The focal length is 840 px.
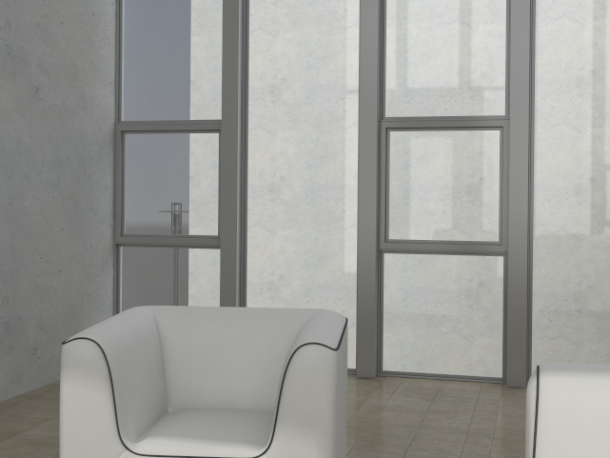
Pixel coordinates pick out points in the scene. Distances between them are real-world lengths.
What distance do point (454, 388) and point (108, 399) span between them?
115 inches

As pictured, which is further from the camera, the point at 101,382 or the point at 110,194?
the point at 110,194

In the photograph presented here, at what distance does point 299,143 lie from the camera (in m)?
5.45

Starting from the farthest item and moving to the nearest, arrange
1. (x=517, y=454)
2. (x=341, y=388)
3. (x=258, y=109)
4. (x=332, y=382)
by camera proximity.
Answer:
(x=258, y=109)
(x=517, y=454)
(x=341, y=388)
(x=332, y=382)

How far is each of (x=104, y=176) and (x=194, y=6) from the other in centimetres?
129

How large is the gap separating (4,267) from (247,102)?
6.13 feet

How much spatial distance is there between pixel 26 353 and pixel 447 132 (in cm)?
281

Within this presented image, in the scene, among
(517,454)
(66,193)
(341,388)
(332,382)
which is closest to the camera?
(332,382)

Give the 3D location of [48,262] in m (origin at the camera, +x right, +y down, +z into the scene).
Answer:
(-1.51, 0.19, 5.02)

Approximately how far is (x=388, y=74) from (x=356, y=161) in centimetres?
58

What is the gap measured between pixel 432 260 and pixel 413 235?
194mm

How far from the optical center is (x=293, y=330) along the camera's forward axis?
9.76 feet

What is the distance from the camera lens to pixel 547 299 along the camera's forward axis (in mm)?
5073

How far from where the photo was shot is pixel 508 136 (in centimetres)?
506

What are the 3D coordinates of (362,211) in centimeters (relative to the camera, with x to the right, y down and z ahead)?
(36, -11, 524)

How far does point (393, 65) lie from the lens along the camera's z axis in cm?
527

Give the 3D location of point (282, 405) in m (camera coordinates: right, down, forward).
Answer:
(-0.06, 0.50, 2.44)

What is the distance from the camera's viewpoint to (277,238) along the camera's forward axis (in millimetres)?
5513

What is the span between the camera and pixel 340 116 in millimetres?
5377

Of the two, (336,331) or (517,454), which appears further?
(517,454)

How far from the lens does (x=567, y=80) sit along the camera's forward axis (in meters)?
5.00

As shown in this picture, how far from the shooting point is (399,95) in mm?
5272

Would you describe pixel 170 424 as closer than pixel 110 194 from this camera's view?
Yes
